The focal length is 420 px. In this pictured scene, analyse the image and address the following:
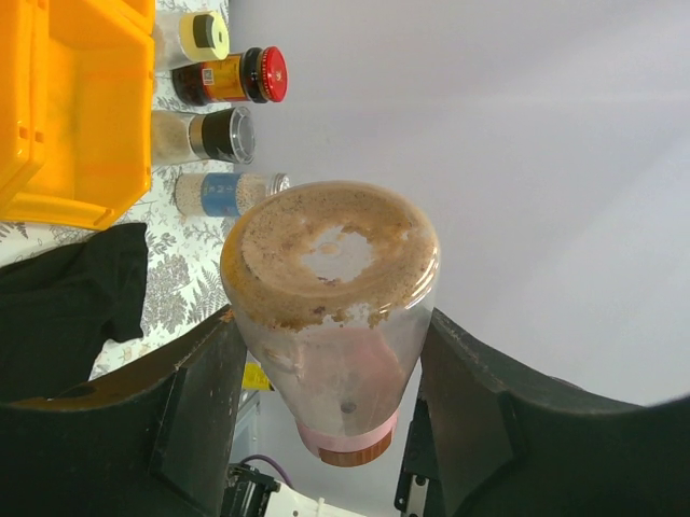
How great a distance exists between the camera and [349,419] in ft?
0.459

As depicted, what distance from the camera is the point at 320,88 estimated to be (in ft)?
2.320

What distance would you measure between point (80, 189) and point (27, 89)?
0.448 feet

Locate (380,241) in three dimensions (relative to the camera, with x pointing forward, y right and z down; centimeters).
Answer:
(11.6, 1.2, -0.6)

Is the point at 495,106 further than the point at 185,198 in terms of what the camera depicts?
Yes

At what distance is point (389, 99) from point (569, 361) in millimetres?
516

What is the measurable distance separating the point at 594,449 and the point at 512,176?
0.678 m

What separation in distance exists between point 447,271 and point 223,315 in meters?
0.616

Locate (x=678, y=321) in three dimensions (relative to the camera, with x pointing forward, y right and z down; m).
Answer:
(0.632, 0.518, 0.089)

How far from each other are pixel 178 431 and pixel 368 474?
83.4cm

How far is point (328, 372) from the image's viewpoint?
0.368 ft

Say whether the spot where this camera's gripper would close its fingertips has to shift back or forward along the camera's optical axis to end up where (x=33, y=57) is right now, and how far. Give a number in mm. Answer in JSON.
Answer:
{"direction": "forward", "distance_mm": 124}

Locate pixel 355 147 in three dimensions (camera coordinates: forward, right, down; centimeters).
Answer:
(71.1, 3.1, -19.4)

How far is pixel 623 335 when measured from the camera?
2.146 ft

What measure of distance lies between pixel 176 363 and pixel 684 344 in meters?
0.789

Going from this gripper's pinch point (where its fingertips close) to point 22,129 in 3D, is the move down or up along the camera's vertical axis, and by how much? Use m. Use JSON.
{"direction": "up", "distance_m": 0.104}

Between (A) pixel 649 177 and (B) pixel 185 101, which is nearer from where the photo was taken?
(B) pixel 185 101

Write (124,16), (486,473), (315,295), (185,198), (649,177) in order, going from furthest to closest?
(649,177), (185,198), (124,16), (315,295), (486,473)

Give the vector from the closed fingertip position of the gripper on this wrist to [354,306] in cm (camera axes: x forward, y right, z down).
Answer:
(-5.2, 0.5, -0.8)

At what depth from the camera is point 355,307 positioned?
98mm

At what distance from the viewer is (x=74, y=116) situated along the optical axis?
39.3 cm

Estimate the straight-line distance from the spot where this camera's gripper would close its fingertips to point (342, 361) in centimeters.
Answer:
4.2

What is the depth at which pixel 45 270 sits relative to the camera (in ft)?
1.157

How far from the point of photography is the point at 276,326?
100 mm

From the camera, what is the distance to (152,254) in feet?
1.703

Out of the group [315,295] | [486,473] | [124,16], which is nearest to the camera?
[486,473]

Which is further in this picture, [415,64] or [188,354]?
[415,64]
